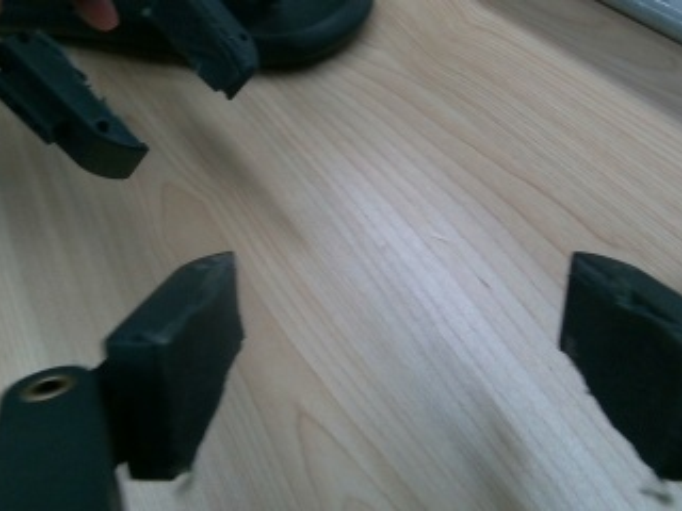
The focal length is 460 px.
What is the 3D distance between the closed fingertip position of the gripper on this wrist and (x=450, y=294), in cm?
6.3

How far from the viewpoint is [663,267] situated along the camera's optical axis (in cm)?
15.9

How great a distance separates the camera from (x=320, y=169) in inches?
8.25

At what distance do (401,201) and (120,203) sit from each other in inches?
5.17

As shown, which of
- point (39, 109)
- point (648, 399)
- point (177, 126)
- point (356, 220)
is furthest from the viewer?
point (177, 126)

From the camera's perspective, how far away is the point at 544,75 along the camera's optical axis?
21.5cm

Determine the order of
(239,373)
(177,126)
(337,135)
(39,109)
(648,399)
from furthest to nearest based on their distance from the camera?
1. (177,126)
2. (337,135)
3. (239,373)
4. (39,109)
5. (648,399)

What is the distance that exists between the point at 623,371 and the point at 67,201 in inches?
9.42

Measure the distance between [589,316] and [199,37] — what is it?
156 mm

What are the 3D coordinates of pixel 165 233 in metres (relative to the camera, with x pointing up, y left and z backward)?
(0.010, 0.077, -0.207)

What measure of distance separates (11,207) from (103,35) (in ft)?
0.393

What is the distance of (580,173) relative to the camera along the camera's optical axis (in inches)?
7.27

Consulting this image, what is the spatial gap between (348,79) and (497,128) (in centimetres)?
8.1

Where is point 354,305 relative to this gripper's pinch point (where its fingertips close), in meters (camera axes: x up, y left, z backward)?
(-0.012, 0.009, -0.062)

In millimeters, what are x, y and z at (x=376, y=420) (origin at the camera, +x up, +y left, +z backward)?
(-54, -12, -152)

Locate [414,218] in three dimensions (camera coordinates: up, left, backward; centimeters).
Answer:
(1.5, -3.0, -18.8)

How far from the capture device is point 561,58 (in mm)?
219

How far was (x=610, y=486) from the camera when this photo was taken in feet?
0.428

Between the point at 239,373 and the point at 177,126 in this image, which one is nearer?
the point at 239,373

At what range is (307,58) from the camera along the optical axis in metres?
0.239

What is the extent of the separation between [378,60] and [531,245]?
5.12 inches

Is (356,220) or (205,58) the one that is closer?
(205,58)

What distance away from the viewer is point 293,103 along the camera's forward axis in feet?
0.769

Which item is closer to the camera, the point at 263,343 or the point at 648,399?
the point at 648,399

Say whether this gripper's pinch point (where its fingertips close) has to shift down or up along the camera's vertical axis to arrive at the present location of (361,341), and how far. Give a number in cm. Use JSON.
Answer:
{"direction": "down", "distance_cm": 2.5}

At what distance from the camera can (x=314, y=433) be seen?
154 mm

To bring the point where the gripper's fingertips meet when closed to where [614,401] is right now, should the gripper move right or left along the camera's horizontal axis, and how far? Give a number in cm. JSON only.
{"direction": "right", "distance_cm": 3.3}
